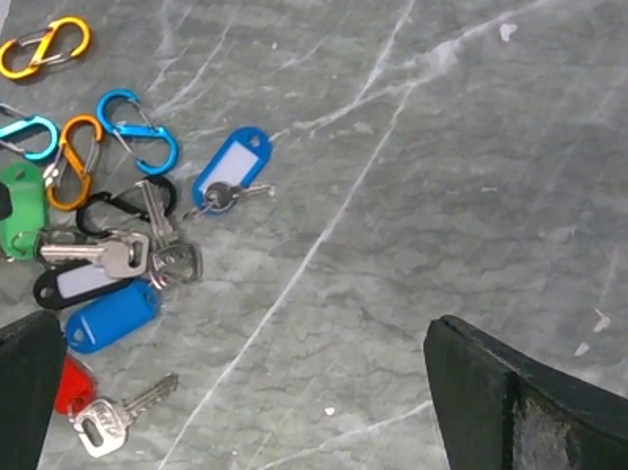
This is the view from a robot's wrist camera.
**Question:** Would the gripper's fingertips need to travel more than 33 centimetres in a straight line to reach the blue tag near (120, 312)?
**Answer:** No.

**Question:** Lateral avoidance of the red key tag near (74, 396): which direction should the gripper move?
**Answer:** right

**Question:** Is the green tag near (19, 231) to the left or right of the blue tag near (120, 312) in the image?
**Answer:** left

**Question:** Toward the red key tag near (74, 396) in the image: is the green tag near (19, 231) moved up or down?
**Answer:** down

